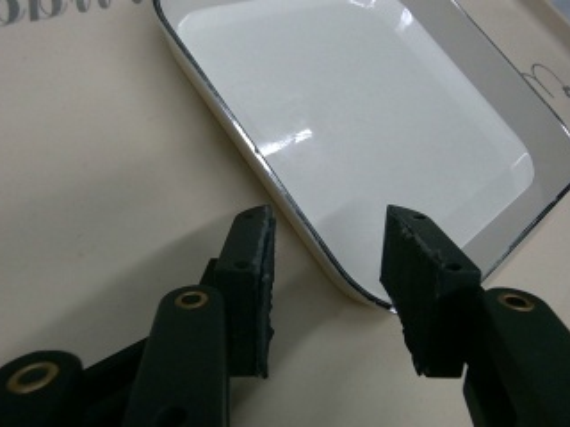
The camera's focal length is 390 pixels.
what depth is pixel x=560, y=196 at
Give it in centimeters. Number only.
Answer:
18.5
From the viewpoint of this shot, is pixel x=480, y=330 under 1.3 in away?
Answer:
no
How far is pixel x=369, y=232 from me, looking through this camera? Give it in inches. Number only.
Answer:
5.7
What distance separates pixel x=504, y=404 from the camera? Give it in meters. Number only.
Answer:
0.060
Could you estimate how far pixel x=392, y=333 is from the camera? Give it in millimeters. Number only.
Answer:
129
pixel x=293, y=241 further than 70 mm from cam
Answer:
yes
